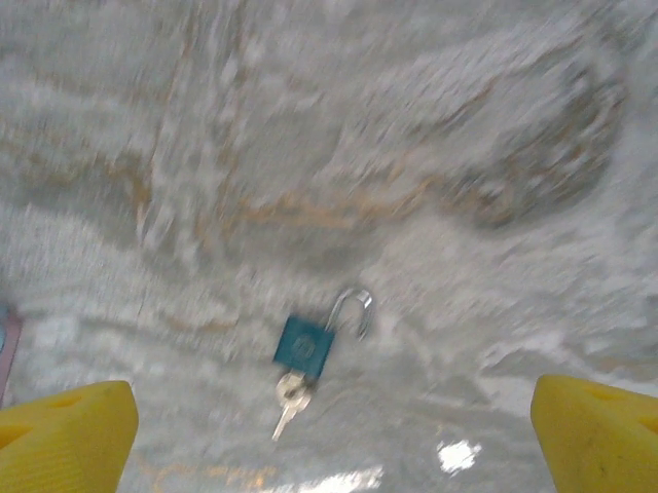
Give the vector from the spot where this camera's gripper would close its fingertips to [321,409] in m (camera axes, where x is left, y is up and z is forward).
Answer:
(0.006, -0.047, 0.109)

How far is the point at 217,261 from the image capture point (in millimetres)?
207

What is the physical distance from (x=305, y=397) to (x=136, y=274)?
108mm

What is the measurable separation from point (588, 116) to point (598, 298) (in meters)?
0.095

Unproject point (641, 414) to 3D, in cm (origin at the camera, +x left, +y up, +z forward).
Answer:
(-5.5, -3.0, 7.1)

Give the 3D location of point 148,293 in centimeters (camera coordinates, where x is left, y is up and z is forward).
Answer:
(9.4, -2.4, 20.6)

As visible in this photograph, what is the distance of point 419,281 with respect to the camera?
205mm

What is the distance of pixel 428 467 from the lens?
0.200 meters

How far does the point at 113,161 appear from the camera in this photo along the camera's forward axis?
8.26 inches

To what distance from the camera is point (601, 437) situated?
72mm

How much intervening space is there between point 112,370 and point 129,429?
131 mm

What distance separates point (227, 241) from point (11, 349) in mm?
124

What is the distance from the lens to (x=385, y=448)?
0.659 ft

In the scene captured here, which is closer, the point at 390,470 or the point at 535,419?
the point at 535,419

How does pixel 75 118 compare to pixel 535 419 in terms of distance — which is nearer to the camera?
pixel 535 419

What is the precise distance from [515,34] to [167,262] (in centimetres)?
22.0

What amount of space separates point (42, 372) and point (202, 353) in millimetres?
83

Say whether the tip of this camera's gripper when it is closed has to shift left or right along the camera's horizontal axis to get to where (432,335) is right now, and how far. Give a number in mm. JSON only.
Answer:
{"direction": "right", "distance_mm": 51}

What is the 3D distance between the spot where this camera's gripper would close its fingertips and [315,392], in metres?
0.116

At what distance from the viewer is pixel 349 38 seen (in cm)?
21.2

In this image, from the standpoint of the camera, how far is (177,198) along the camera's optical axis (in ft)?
0.684

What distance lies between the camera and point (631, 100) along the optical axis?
8.24 inches

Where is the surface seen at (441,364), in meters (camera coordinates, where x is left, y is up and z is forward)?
(-0.056, -0.059, 0.203)

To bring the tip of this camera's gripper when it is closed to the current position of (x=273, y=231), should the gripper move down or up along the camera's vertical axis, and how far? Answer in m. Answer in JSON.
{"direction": "up", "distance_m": 0.043}
